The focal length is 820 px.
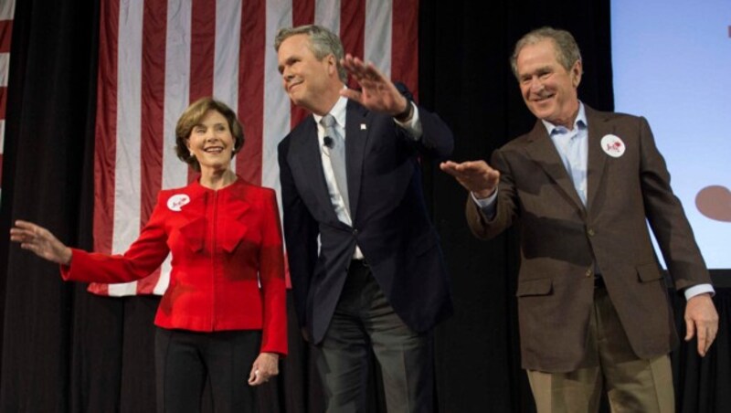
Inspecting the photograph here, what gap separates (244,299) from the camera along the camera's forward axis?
252cm

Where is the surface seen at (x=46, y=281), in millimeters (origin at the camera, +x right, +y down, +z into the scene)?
(-1710, 404, 4383)

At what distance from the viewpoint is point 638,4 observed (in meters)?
3.99

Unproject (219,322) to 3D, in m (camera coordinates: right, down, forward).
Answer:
(-0.44, 0.35, 2.45)

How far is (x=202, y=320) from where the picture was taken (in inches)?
96.5

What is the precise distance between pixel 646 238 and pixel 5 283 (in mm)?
3654

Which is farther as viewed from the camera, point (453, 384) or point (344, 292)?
point (453, 384)

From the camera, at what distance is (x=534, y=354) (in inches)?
83.4

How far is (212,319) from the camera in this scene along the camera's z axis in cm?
245

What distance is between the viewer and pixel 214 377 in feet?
8.09

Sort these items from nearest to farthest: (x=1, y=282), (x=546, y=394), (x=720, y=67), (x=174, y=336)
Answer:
(x=546, y=394) → (x=174, y=336) → (x=720, y=67) → (x=1, y=282)

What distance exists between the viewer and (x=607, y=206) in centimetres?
211

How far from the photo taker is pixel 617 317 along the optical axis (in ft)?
6.78

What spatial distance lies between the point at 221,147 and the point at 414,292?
2.91ft

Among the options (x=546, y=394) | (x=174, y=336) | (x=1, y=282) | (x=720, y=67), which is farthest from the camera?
(x=1, y=282)

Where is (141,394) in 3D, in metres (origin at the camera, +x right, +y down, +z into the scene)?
(-1.17, 0.98, 4.29)

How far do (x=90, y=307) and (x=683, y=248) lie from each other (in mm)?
3236

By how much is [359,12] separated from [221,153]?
1.78 meters

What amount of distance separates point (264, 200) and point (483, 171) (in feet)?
3.07

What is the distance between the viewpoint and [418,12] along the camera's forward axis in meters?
4.21

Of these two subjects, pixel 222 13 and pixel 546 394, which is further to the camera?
pixel 222 13

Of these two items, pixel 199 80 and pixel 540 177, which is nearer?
pixel 540 177

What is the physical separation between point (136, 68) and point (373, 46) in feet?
4.21
